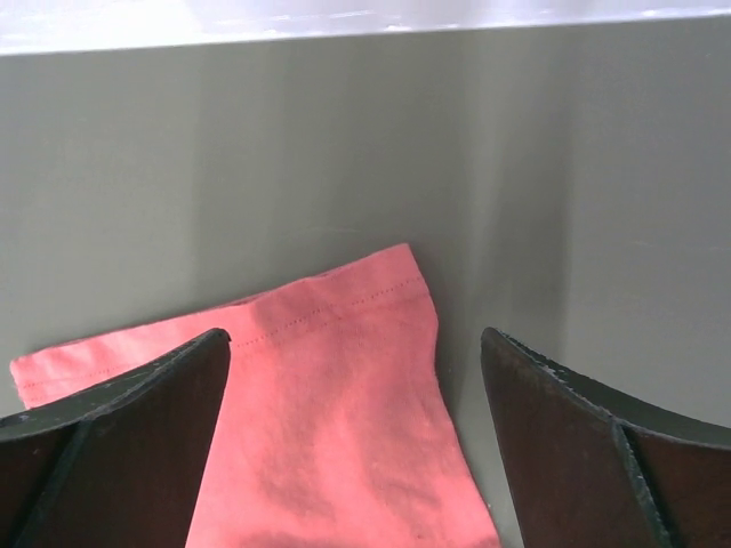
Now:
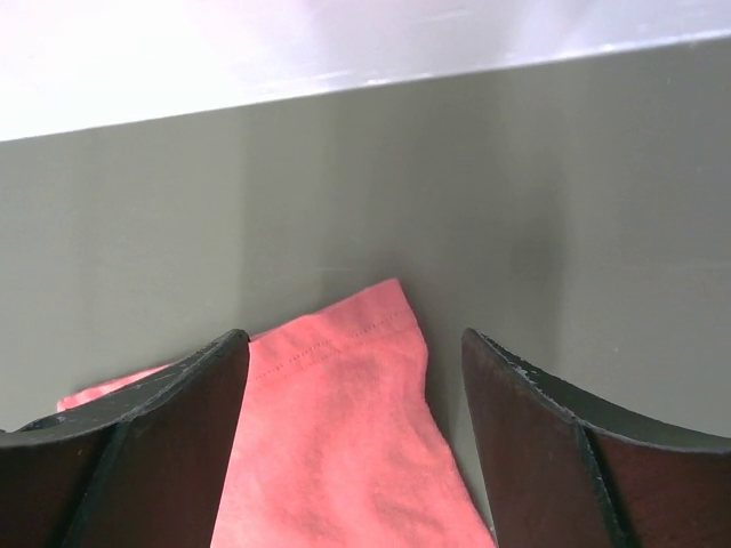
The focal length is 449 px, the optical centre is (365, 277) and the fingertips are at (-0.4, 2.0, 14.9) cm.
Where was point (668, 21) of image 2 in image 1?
out of view
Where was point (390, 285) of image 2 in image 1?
[400, 251]
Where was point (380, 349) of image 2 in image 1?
[386, 318]
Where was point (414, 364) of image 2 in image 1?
[423, 335]
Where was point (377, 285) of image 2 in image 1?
[387, 250]
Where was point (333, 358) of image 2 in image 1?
[332, 325]
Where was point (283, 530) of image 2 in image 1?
[269, 504]
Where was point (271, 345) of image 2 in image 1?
[266, 308]
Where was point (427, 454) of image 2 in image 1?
[430, 429]
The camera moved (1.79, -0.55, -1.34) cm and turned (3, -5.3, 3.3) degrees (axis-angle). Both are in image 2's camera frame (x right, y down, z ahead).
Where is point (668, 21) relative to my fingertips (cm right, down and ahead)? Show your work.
Match in image 1: out of view, so can't triangulate
Depth ≈ 14.6 cm
Right of the camera ≈ 10.0 cm
Down from the camera ≈ -8.5 cm
Offset = (right, down, depth) − fingertips = (10.0, -8.5, 14.6) − (-0.4, 2.0, 14.9) = (10.4, -10.5, -0.3) cm
Is that point where the fingertips would close? no
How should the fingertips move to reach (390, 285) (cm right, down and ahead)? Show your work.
Match in image 1: (400, 251)
Lens distortion: small
Corrected for the turn = (400, 251) rotated by (-3, 5.3, -3.3) degrees = (441, 271)
Parallax in x = 441 − 390 = 51 px
Pixels from centre = 441 − 365 = 76 px
Depth = (focal length × move right − pixels from centre × move ahead) ÷ parallax = (449 × 1.79 − 76 × (-1.34)) ÷ 51 = (803.71 − (-101.84)) ÷ 51 = 905.55 ÷ 51 = 17.8 cm
Right of the camera = (x − centre x) × depth ÷ focal length = (390 − 365) × 17.8 ÷ 449 = 1.0 cm
Down from the camera = (y − centre y) × depth ÷ focal length = (285 − 277) × 17.8 ÷ 449 = 0.3 cm
Offset = (right, down, depth) − fingertips = (1.0, 0.3, 17.8) − (-0.4, 2.0, 14.9) = (1.4, -1.7, 2.9) cm
Is that point where the fingertips would close? no
